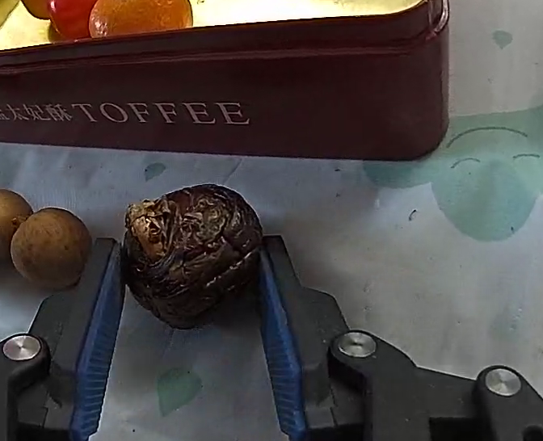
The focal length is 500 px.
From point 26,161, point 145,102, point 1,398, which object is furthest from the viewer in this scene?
point 26,161

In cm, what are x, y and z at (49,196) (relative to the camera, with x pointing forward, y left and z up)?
(16.6, 7.9, 0.7)

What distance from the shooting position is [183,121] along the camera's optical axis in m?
0.14

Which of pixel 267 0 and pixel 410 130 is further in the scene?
pixel 267 0

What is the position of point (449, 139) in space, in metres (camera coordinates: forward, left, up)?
(0.137, -0.052, 0.022)

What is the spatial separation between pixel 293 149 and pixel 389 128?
30 millimetres

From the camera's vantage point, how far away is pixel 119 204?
156 millimetres

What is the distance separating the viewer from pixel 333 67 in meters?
0.11

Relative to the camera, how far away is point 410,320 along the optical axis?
116mm

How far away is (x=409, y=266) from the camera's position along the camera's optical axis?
12.3 cm

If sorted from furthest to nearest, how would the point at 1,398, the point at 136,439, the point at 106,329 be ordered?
1. the point at 136,439
2. the point at 106,329
3. the point at 1,398

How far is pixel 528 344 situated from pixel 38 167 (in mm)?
173

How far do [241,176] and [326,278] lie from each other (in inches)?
1.71

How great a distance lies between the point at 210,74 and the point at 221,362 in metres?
0.07

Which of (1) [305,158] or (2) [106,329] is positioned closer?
(2) [106,329]

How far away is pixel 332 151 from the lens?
142 millimetres

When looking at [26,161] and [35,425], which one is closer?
[35,425]

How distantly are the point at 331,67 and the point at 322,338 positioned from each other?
0.203 feet

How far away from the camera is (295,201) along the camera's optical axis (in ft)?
0.46

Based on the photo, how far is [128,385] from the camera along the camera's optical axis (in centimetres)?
12.5

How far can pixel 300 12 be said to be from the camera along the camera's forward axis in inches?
7.10

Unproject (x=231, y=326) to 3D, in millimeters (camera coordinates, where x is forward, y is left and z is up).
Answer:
(127, 10, -28)
